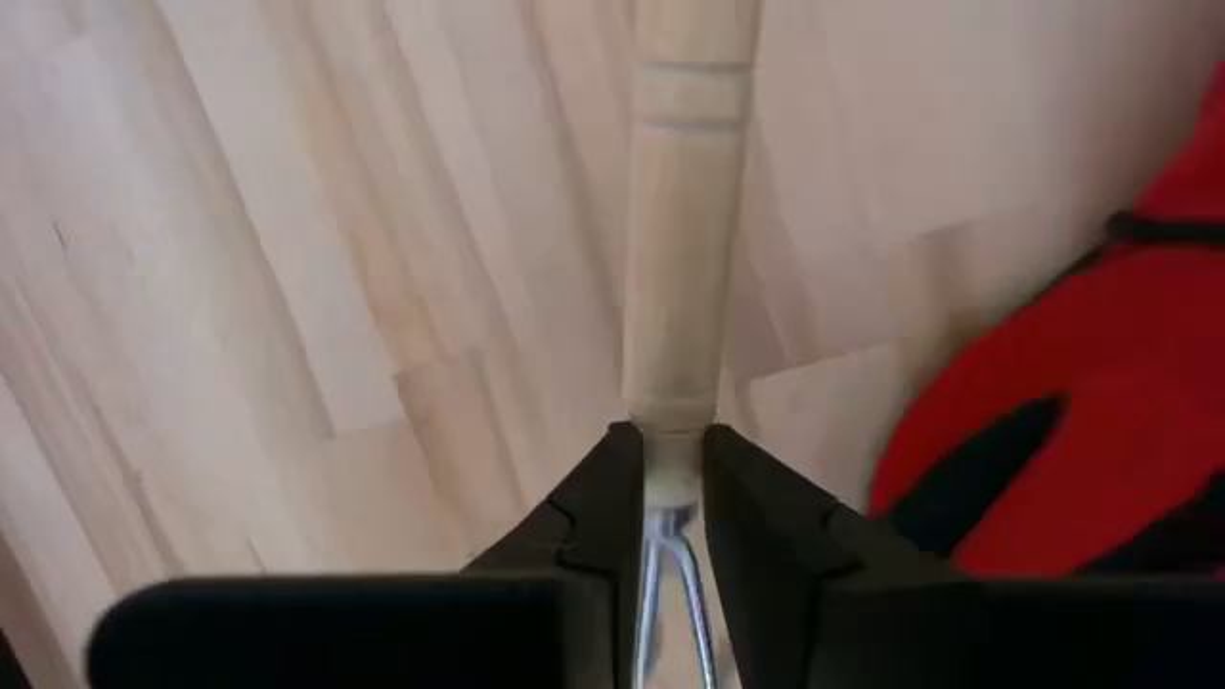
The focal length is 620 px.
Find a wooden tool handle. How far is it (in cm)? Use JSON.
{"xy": [695, 31], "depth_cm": 8.8}
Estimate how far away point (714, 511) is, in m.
0.093
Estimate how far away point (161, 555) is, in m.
0.192
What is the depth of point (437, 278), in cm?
17.1
